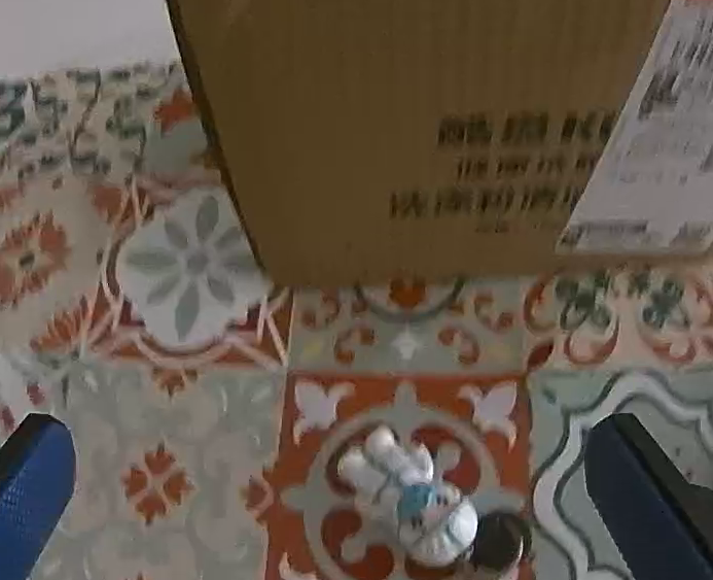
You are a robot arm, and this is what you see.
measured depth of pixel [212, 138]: 189 millimetres
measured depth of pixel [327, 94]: 175 millimetres
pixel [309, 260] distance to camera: 248 millimetres
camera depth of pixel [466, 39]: 157 millimetres
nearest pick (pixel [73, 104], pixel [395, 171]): pixel [395, 171]
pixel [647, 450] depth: 94 millimetres
